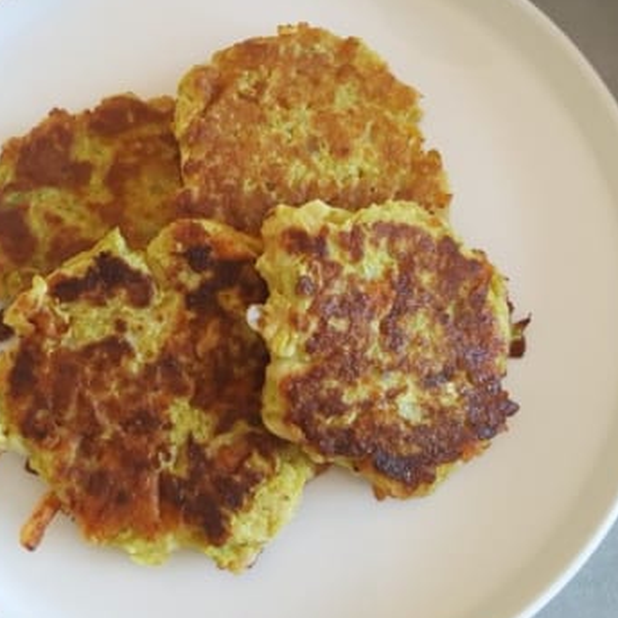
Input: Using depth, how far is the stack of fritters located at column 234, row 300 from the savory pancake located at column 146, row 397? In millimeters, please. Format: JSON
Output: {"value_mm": 35}
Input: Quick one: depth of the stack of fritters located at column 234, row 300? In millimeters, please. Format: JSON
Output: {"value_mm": 496}
